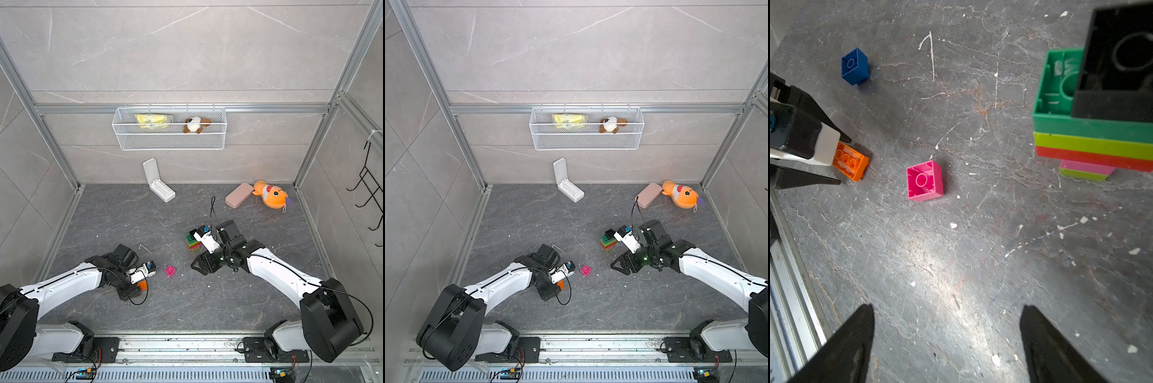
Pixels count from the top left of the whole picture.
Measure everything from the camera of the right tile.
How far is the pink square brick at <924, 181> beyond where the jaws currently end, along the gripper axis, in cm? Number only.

14.1

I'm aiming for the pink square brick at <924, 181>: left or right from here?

left

